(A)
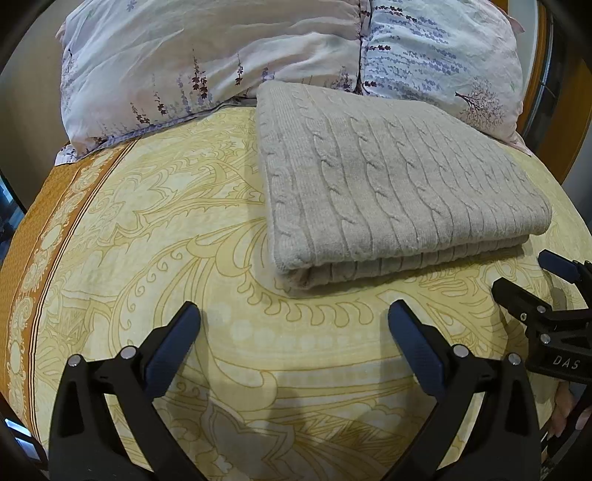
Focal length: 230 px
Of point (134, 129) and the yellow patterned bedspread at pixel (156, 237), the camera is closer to the yellow patterned bedspread at pixel (156, 237).
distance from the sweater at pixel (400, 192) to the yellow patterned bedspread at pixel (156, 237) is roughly 16.0 cm
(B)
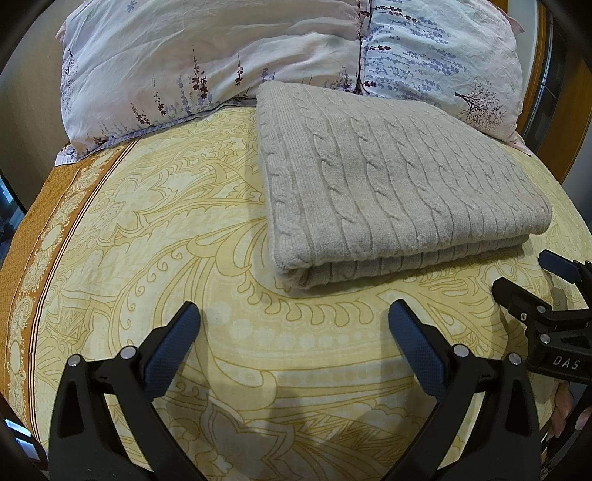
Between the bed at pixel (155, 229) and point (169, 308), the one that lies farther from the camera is the bed at pixel (155, 229).
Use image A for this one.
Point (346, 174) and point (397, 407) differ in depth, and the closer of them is point (397, 407).
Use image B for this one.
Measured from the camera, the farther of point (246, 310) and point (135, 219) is point (135, 219).
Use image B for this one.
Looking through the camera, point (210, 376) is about 8.7 cm away.
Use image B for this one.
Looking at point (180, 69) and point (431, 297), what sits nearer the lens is point (431, 297).
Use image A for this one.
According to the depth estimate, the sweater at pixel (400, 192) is 11.5 cm from the camera.
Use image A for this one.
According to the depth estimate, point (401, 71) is 23.2 cm from the camera.
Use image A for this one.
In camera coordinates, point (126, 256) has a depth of 12.9 cm.
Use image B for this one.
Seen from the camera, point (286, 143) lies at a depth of 12.1 cm.
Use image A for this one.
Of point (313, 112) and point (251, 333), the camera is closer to point (251, 333).
